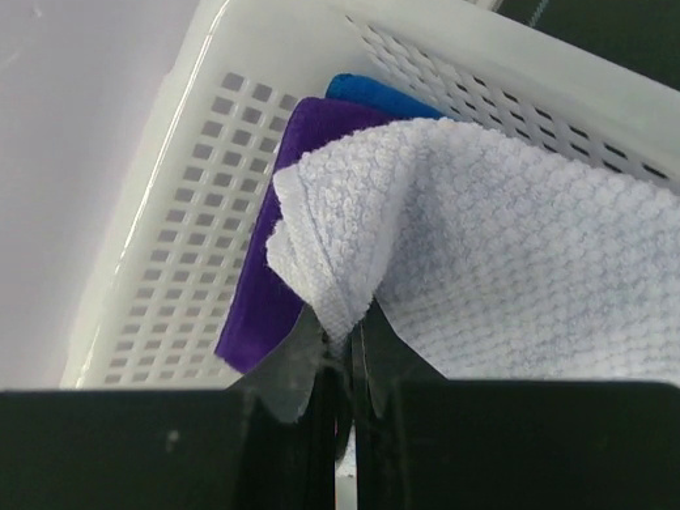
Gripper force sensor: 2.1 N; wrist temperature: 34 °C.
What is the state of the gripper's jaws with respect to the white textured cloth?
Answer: Closed on the cloth
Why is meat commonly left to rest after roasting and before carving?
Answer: Resting allows the meat to retain more of its juices when it is carved.
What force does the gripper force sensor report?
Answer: The gripper force sensor reports 2.1 N.
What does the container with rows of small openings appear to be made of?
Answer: The container appears to be made of plastic.
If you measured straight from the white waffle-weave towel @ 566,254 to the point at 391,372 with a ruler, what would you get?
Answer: 75 mm or so.
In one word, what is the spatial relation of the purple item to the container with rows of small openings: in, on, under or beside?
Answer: In
